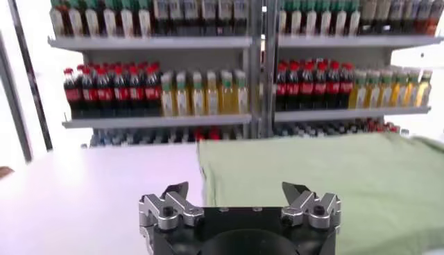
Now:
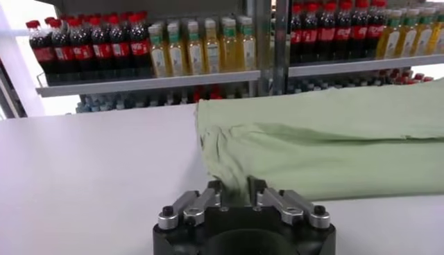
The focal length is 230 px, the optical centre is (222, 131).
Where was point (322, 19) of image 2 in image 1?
[303, 76]
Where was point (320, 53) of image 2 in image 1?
[301, 102]
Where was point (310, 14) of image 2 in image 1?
[292, 72]
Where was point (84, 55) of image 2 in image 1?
[106, 97]
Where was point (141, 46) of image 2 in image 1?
[153, 91]
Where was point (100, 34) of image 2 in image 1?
[121, 80]
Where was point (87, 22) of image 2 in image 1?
[111, 70]
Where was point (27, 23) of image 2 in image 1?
[64, 70]
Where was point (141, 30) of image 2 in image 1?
[154, 78]
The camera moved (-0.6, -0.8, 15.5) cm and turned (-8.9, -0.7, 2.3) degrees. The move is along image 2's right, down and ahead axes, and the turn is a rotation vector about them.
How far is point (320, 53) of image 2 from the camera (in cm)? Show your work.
Same point in image 1: (301, 102)
Lens distortion: small
Without the rotation = (301, 102) rotated by (8.9, 0.7, -2.3) degrees = (305, 61)
Parallax in x = 305 − 320 = -15 px
Pixels from centre = 305 − 222 = 83 px
Depth = (focal length × move right − pixels from centre × move ahead) / parallax = (230 × (-0.6) − 83 × 15.5) / (-15) = (-138 − 1286.5) / (-15) = -1424.5 / (-15) = 95.0 cm
